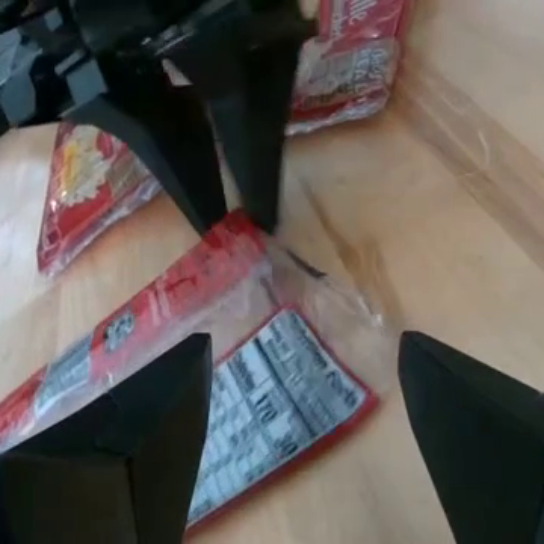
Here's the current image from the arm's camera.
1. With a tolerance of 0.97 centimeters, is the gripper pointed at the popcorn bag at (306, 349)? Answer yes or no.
No.
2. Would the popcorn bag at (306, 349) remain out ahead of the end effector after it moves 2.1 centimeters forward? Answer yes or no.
Yes.
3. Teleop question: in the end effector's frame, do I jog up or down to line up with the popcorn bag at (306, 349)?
Down.
